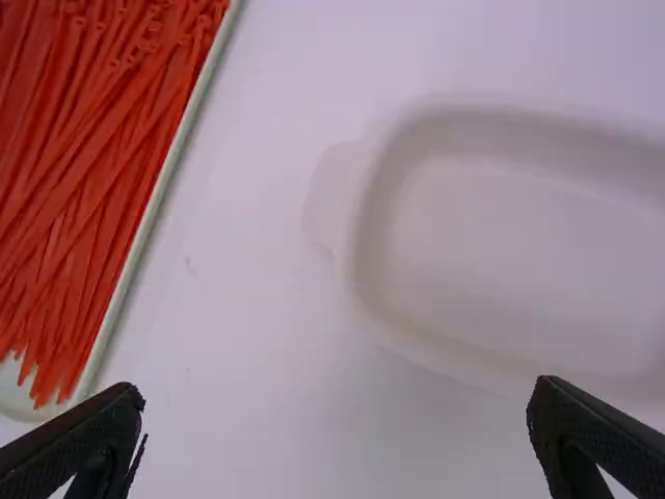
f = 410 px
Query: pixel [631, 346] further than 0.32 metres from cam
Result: No.
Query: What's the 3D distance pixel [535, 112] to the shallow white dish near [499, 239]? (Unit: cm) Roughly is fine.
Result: About 7 centimetres.
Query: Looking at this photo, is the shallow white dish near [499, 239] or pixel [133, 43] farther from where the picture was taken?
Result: Pixel [133, 43].
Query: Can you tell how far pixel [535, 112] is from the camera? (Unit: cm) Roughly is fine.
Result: About 21 centimetres.
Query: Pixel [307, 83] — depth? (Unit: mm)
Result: About 279 millimetres.
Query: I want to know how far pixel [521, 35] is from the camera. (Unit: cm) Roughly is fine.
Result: About 26 centimetres.
